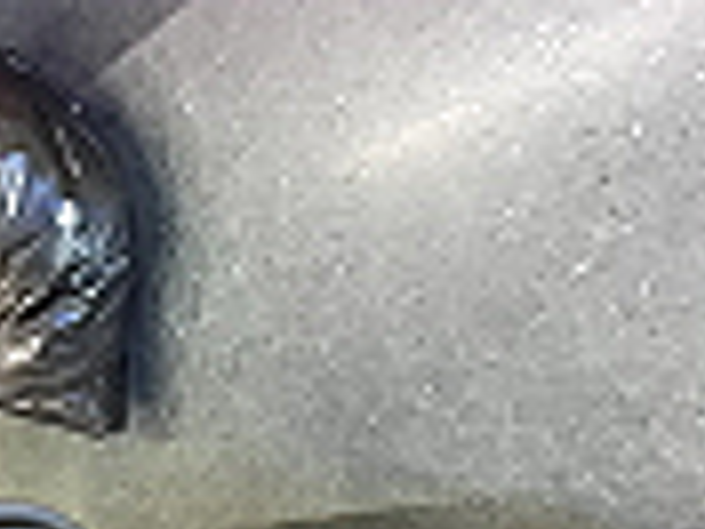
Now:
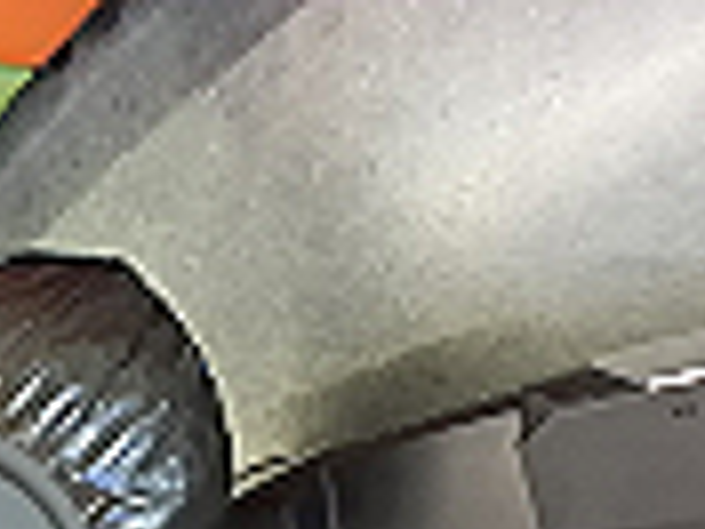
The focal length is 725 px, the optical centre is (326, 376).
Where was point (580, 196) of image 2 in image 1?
[358, 385]
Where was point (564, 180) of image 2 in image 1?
[342, 362]
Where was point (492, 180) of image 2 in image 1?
[269, 343]
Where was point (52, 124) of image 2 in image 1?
out of view
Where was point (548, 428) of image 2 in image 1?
out of view
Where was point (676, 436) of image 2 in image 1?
out of view
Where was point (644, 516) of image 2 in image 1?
out of view
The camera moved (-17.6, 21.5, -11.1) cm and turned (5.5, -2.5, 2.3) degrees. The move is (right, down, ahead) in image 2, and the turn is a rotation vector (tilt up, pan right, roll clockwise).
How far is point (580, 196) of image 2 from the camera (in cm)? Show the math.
Match in image 1: (358, 385)
Lens distortion: small
Without the rotation = (358, 385) rotated by (-5.5, 2.5, -2.3) degrees = (392, 453)
Shift in y = 453 − 196 = 257 px
Pixels from centre = 453 − 376 = 77 px
Depth = (focal length × move down − pixels from centre × move ahead) / shift = (725 × 21.5 − 77 × (-11.1)) / 257 = (15587.5 − (-854.7)) / 257 = 16442.2 / 257 = 64.0 cm
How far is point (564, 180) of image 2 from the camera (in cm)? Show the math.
Match in image 1: (342, 362)
Lens distortion: small
Without the rotation = (342, 362) rotated by (-5.5, 2.5, -2.3) degrees = (375, 430)
Shift in y = 430 − 180 = 250 px
Pixels from centre = 430 − 376 = 54 px
Depth = (focal length × move down − pixels from centre × move ahead) / shift = (725 × 21.5 − 54 × (-11.1)) / 250 = (15587.5 − (-599.4)) / 250 = 16186.9 / 250 = 64.7 cm
